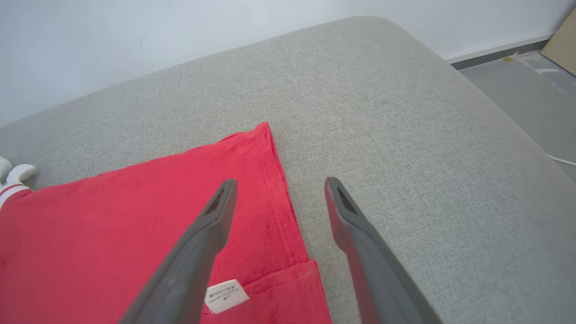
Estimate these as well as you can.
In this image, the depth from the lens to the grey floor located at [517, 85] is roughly 703 millimeters.
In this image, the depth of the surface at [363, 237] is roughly 74 millimeters.
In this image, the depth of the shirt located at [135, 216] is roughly 216 millimeters.
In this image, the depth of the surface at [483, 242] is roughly 185 millimeters.
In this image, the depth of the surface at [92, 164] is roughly 258 millimeters.
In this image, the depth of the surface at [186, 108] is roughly 292 millimeters.
